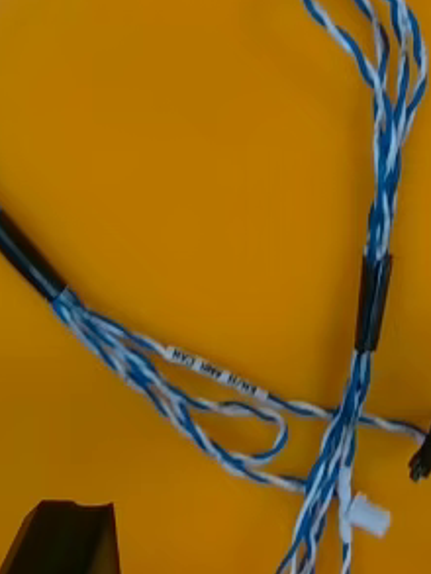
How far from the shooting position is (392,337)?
0.531 feet

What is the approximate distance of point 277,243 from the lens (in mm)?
155

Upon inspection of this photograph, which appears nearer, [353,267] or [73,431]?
[353,267]

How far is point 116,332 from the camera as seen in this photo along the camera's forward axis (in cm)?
16.3

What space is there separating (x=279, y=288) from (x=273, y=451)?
36 millimetres

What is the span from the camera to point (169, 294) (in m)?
0.162

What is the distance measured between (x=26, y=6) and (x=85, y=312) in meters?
0.060

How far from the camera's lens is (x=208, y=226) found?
15.5 cm

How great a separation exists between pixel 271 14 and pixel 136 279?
0.195ft

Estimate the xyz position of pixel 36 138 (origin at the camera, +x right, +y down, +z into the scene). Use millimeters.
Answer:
(-35, -29, 151)

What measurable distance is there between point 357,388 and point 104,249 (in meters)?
0.058

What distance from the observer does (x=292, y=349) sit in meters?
0.165

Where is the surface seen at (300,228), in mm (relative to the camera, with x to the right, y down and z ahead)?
(17, -12, 154)

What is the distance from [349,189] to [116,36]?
0.053 m

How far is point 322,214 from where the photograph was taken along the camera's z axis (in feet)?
0.499

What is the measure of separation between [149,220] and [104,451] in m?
0.054

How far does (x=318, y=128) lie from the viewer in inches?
5.72

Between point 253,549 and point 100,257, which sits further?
point 253,549

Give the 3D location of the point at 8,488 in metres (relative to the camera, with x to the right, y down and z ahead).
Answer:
(-0.045, 0.043, 0.184)

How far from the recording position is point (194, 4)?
138mm
